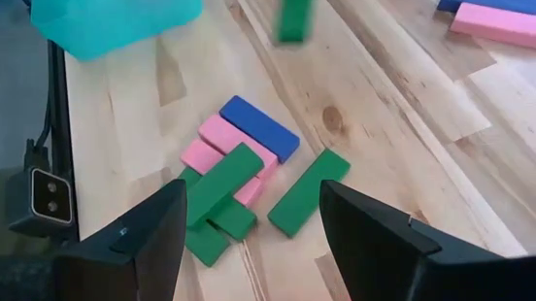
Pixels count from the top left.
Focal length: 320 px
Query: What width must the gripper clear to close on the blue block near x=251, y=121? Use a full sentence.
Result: In reality, the blue block near x=251, y=121 is 24 millimeters wide.
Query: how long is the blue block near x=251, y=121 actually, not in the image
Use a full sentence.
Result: The true length of the blue block near x=251, y=121, not its pixel size, is 76 millimeters.
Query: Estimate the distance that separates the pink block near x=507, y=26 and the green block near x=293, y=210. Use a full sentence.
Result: The straight-line distance between the pink block near x=507, y=26 and the green block near x=293, y=210 is 248 millimeters.
